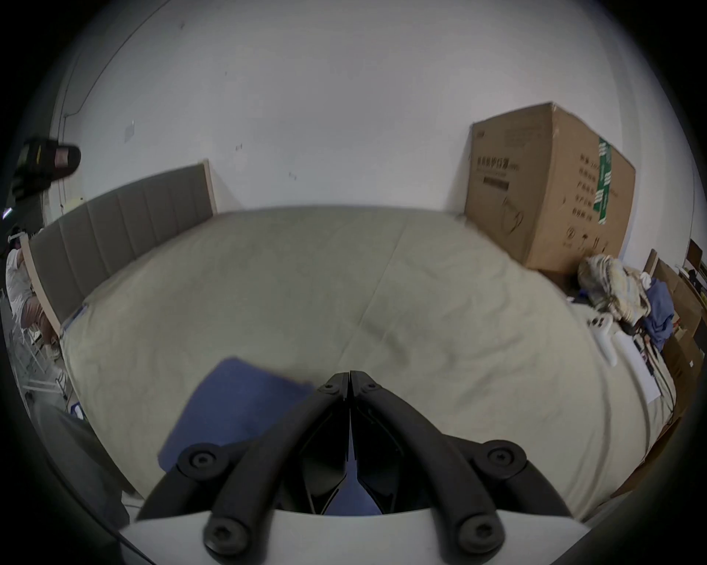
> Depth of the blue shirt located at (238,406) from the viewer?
Approximately 18.9 centimetres
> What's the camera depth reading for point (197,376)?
Approximately 21.8 centimetres
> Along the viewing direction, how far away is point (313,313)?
Approximately 34.0 centimetres
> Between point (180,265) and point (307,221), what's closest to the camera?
Point (180,265)
